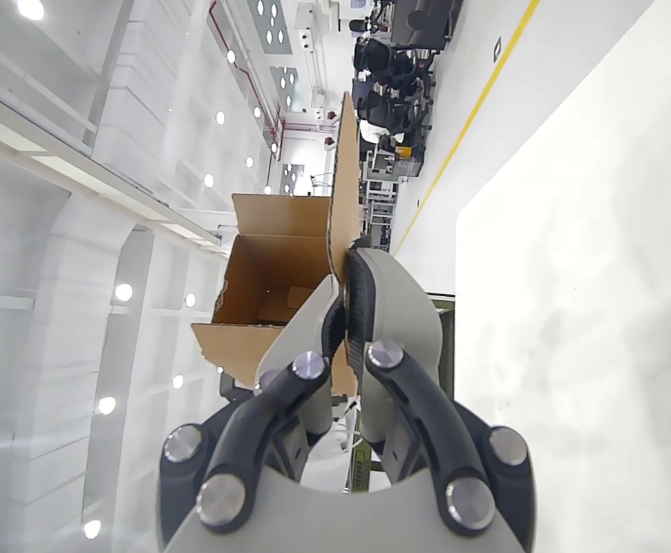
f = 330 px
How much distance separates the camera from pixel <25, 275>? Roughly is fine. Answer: 3.5 meters
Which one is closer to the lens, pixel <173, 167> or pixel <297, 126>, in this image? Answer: pixel <173, 167>
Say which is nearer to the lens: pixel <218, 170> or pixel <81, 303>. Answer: pixel <81, 303>
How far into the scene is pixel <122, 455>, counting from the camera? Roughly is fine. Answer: 4.0 meters
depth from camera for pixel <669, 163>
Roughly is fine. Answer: 0.2 meters
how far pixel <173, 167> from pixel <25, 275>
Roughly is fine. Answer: 2.1 meters
